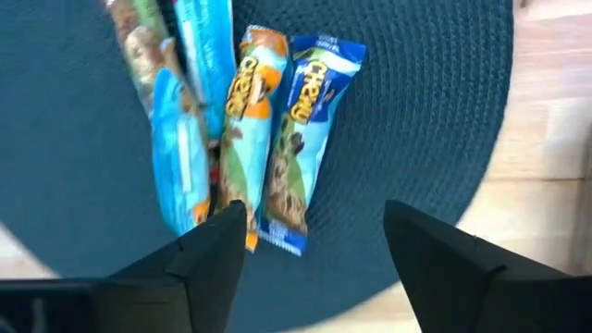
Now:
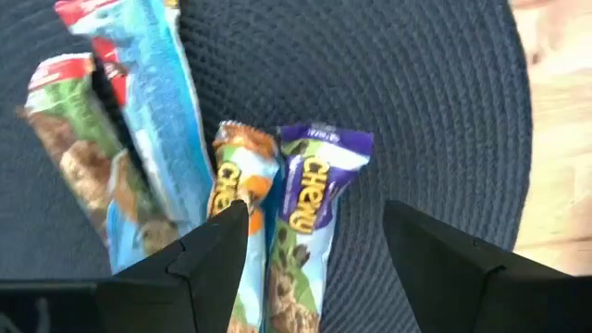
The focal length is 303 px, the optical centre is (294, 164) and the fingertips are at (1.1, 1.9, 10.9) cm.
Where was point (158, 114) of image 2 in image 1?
[201, 8]
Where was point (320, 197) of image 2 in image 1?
[317, 92]
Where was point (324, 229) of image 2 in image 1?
[319, 125]
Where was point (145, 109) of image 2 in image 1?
[192, 4]
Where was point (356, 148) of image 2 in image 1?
[352, 58]
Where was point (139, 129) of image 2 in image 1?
[185, 20]
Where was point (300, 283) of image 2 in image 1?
[293, 170]
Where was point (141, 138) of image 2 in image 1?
[185, 28]
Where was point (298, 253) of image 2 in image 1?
[294, 140]
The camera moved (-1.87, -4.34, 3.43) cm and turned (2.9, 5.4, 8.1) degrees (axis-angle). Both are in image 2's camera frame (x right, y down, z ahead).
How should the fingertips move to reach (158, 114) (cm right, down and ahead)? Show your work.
In image 1: (201, 8)
Lens distortion: small
Without the rotation = (201, 8) rotated by (-2.9, -5.4, -8.1) degrees = (151, 38)
Disparity in y = 38 - 114 = -76 px
Pixels from centre = 38 - 164 = -126 px
Depth = (focal length * move down - pixels from centre * move ahead) / disparity = (303 * (-4.34) - (-126) * 3.43) / (-76) = (-1315.02 - (-432.18)) / (-76) = -882.84 / (-76) = 11.6 cm
Right of the camera = (x - centre x) * depth / focal length = (158 - 294) * 11.6 / 303 = -5.2 cm
Down from the camera = (y - centre y) * depth / focal length = (114 - 164) * 11.6 / 303 = -1.9 cm
From the fingertips = (right, down, depth) - fingertips = (-5.2, -1.9, 11.6) - (1.1, 1.9, 10.9) = (-6.3, -3.8, 0.7) cm
Between the fingers? no
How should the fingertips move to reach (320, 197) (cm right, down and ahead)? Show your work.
In image 1: (317, 92)
Lens distortion: small
Without the rotation = (317, 92) rotated by (-2.9, -5.4, -8.1) degrees = (279, 108)
Disparity in y = 108 - 197 = -89 px
Pixels from centre = 108 - 164 = -56 px
Depth = (focal length * move down - pixels from centre * move ahead) / disparity = (303 * (-4.34) - (-56) * 3.43) / (-89) = (-1315.02 - (-192.08)) / (-89) = -1122.94 / (-89) = 12.6 cm
Right of the camera = (x - centre x) * depth / focal length = (320 - 294) * 12.6 / 303 = 1.1 cm
Down from the camera = (y - centre y) * depth / focal length = (197 - 164) * 12.6 / 303 = 1.4 cm
From the fingertips = (right, down, depth) - fingertips = (1.1, 1.4, 12.6) - (1.1, 1.9, 10.9) = (0.0, -0.5, 1.7) cm
Between the fingers? no
